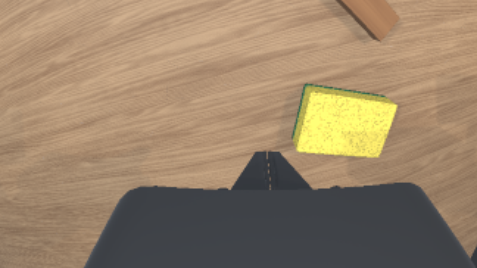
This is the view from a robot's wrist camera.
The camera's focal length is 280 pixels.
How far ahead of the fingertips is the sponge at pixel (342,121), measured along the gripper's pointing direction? 10.4 cm
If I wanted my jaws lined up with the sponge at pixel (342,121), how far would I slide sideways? 7.8 cm right
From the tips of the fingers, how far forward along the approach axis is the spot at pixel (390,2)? 13.5 cm
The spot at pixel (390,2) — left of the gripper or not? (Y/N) N
